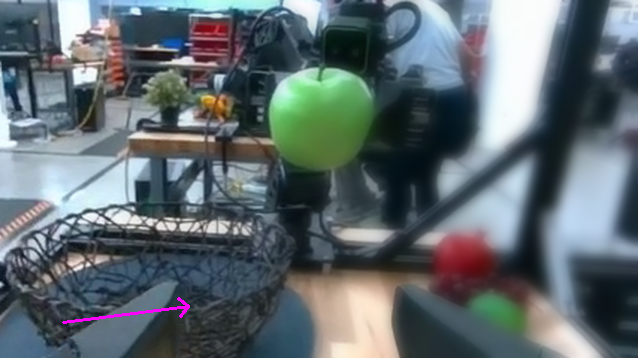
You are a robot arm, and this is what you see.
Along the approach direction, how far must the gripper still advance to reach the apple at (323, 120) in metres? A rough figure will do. 0.26 m
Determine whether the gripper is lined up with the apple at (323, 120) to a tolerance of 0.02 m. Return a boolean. false
